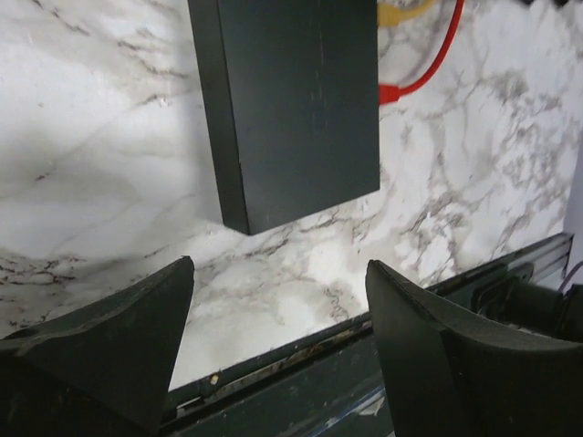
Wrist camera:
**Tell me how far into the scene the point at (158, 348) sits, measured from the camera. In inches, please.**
4.4

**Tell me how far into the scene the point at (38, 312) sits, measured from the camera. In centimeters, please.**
13.9

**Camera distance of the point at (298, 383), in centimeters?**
25.1

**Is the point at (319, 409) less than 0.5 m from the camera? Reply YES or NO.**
YES.

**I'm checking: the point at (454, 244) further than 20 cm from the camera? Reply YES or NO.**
YES.

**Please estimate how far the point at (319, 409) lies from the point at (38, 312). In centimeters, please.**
21.1

